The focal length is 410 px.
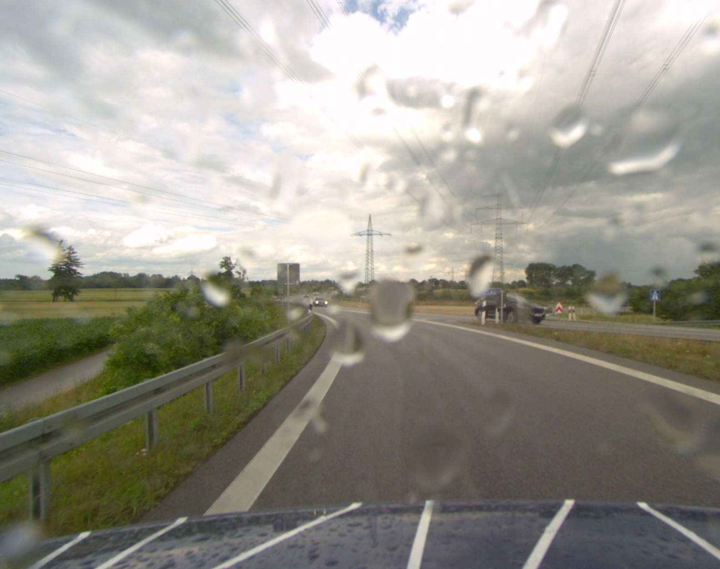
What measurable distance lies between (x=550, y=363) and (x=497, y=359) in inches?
48.5

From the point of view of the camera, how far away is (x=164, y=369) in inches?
386

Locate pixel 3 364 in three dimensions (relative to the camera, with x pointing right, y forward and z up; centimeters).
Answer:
(-1994, 2773, -464)

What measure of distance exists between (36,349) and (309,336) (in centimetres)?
2664

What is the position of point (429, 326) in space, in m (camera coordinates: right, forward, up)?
(3.29, 18.37, -1.92)

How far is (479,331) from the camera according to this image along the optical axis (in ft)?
49.8

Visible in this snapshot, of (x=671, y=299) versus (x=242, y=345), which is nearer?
(x=242, y=345)

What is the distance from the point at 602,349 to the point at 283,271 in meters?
11.6

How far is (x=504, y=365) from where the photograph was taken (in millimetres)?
8092

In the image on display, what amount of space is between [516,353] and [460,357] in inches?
54.3

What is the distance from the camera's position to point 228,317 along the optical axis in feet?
41.2

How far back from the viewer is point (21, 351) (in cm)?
3141

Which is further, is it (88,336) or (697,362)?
(88,336)

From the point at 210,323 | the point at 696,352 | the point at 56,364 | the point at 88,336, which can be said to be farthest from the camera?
the point at 88,336

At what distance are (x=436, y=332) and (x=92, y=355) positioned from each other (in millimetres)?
32648

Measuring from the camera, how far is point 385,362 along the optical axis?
950 cm

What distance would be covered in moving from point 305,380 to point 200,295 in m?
6.16

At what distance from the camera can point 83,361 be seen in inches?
1368

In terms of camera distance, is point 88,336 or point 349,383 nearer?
point 349,383

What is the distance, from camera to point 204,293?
49.4 feet

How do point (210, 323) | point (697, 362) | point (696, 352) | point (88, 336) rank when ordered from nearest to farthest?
point (697, 362) < point (696, 352) < point (210, 323) < point (88, 336)

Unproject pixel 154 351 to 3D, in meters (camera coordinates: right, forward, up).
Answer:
(-4.04, 9.29, -1.39)

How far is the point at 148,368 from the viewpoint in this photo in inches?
370
